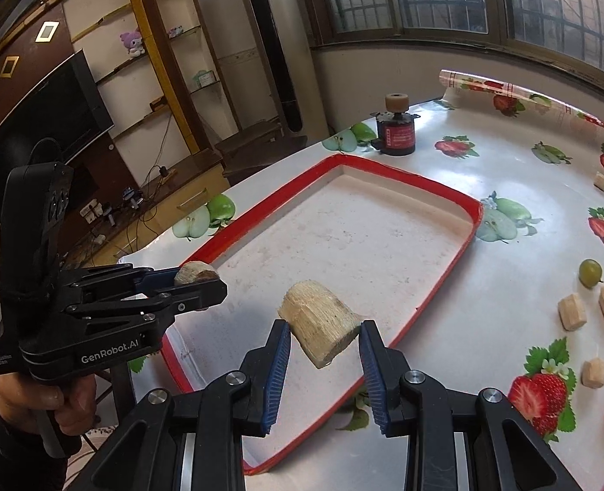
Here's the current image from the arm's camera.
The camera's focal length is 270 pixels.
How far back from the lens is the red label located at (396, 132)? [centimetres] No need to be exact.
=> 34 centimetres.
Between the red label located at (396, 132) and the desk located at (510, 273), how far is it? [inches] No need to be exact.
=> 10 inches.
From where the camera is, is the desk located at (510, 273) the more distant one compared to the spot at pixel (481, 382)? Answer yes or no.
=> Yes.
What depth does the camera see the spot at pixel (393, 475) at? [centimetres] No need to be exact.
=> 11 centimetres.
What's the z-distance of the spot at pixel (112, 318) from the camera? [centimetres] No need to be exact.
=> 11 centimetres.
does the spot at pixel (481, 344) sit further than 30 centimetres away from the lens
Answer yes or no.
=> No.
